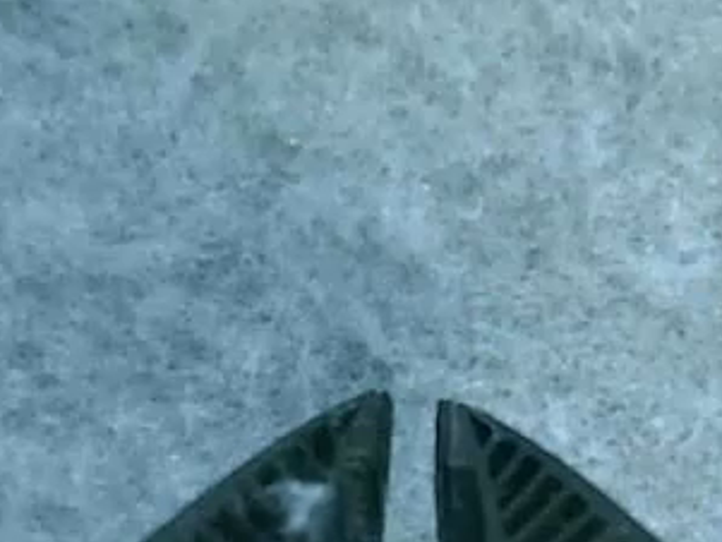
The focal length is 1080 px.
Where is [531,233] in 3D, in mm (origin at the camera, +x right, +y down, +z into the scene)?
(22, -5, 136)

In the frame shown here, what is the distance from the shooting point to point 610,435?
0.134 metres

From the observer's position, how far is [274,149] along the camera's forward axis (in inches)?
5.40

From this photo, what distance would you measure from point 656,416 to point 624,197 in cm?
2.8

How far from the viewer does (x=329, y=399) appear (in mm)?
135

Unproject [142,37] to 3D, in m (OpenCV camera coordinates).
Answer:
(-0.027, -0.029, 0.139)

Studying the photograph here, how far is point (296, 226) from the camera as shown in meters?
0.136

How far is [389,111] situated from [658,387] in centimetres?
4.9

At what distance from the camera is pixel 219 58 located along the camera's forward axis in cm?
13.8

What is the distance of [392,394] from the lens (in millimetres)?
135

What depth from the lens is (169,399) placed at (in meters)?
0.135

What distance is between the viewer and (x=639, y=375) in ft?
0.441

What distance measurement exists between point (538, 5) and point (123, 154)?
2.19 inches

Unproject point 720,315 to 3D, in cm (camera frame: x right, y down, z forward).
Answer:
(4.6, 0.6, 13.5)

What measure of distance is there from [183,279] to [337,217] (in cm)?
2.0

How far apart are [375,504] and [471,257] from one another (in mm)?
36

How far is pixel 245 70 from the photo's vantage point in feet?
0.452
